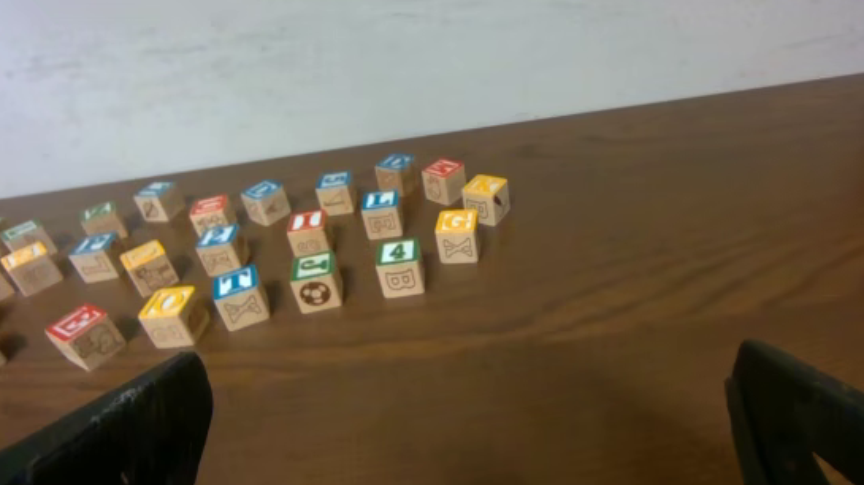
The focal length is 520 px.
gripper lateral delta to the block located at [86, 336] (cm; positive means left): 25.1
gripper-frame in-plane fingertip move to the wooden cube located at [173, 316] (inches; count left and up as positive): [7.6, -5.4]
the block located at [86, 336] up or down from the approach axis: down
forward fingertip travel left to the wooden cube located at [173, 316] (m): 0.208
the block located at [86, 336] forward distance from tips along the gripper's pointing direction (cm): 20.0
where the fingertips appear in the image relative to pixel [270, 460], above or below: above
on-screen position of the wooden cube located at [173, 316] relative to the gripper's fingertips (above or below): above
